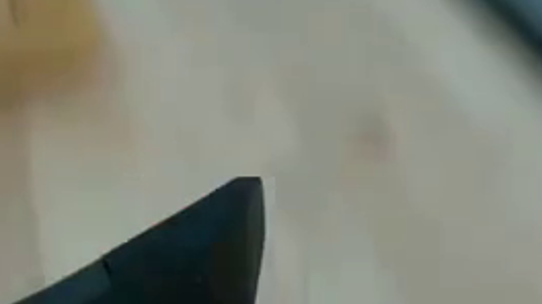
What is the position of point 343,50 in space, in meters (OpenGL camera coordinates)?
(0.049, 0.068, -0.438)

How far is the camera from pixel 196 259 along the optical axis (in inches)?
3.14

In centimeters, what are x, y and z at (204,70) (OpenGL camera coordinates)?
(-4.1, 5.2, -43.1)

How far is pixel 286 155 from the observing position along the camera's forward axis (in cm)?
37.5

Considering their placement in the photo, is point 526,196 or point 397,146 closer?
point 526,196

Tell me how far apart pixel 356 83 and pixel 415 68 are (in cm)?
4.2

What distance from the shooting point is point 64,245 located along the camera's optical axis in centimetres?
34.3

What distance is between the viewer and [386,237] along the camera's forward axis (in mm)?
335

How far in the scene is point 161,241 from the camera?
0.279ft

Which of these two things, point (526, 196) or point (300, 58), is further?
point (300, 58)

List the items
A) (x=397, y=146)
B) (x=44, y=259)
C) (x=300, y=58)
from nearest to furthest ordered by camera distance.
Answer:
(x=44, y=259) < (x=397, y=146) < (x=300, y=58)

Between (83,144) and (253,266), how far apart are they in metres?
0.306

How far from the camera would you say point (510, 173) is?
357 mm

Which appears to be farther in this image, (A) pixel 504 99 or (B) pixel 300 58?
(B) pixel 300 58

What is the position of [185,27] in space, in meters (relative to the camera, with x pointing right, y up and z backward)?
(-0.057, 0.086, -0.465)

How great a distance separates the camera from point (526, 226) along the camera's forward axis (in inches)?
13.10

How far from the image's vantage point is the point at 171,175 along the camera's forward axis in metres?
0.370

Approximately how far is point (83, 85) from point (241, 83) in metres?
0.095

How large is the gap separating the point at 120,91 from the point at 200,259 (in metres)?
0.352

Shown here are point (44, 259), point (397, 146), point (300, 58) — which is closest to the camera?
point (44, 259)

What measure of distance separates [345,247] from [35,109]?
203mm

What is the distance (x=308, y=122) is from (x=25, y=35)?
0.165 meters

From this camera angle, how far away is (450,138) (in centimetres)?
37.7
